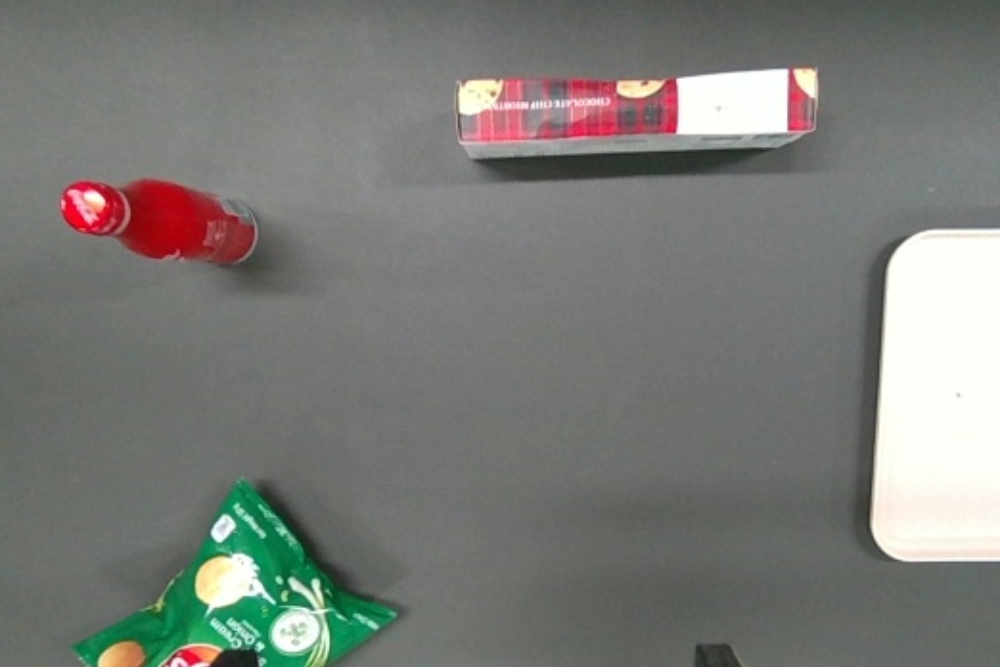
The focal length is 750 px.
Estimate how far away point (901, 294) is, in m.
0.589
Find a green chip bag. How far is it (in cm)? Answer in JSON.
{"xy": [234, 612], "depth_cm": 59.3}
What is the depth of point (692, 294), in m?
0.591
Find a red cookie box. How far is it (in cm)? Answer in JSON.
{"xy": [636, 114], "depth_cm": 47.8}
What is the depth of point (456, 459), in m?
0.618
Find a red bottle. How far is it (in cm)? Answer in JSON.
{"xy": [161, 223], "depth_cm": 43.1}
